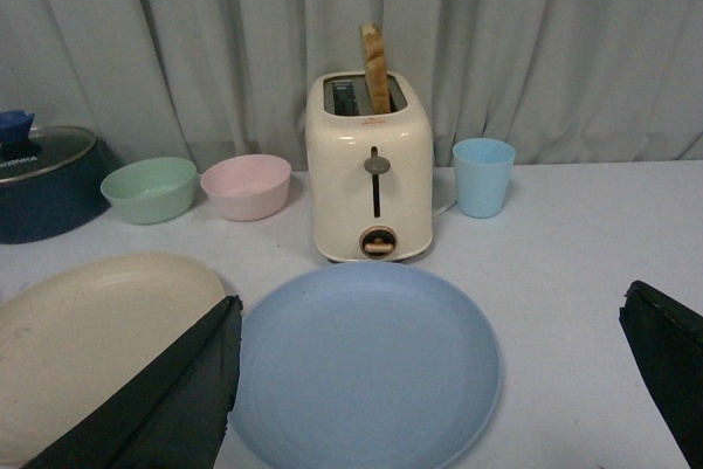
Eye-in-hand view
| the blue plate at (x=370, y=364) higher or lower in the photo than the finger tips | Lower. |
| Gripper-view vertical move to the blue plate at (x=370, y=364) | Down. |
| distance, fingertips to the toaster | 33.6 cm. |
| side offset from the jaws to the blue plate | Left by 1.2 cm. |
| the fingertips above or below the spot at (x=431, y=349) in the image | Above. |
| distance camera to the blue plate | 39.3 cm. |
